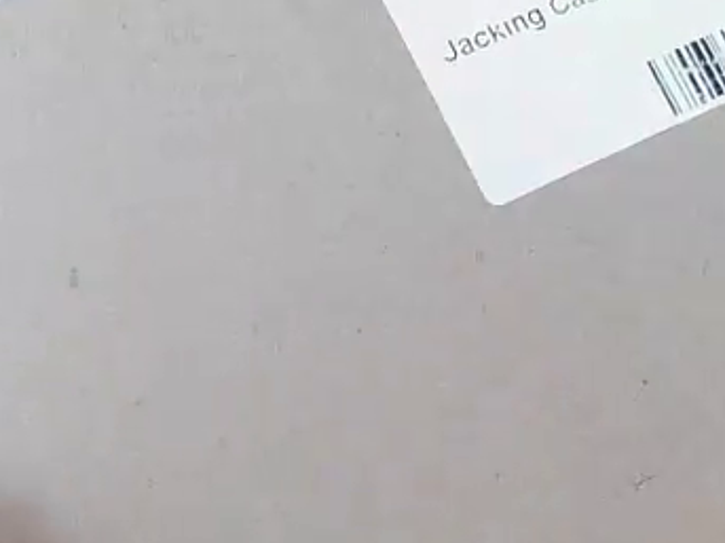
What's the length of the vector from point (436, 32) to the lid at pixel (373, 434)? 0.044 metres
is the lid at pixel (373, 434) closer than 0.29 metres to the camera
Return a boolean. True
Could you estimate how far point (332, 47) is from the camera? 0.124 metres
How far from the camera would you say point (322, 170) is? 0.123 metres
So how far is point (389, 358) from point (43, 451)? 0.038 metres
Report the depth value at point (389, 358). 0.121 metres
